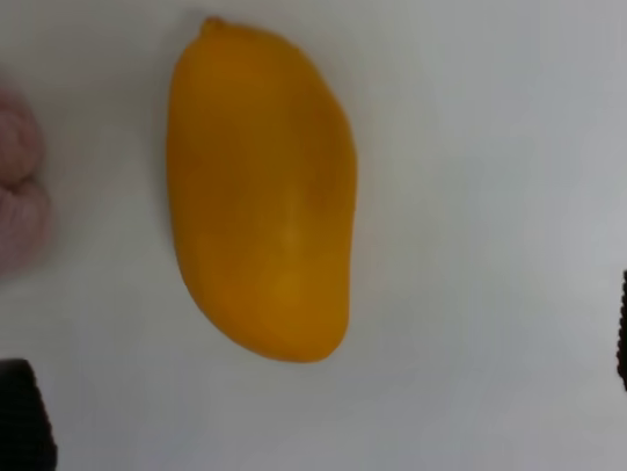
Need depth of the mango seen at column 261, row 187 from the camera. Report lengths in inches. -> 9.5 in.
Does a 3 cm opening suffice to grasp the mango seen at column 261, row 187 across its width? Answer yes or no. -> No.
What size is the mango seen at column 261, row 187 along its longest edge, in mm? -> 116 mm.
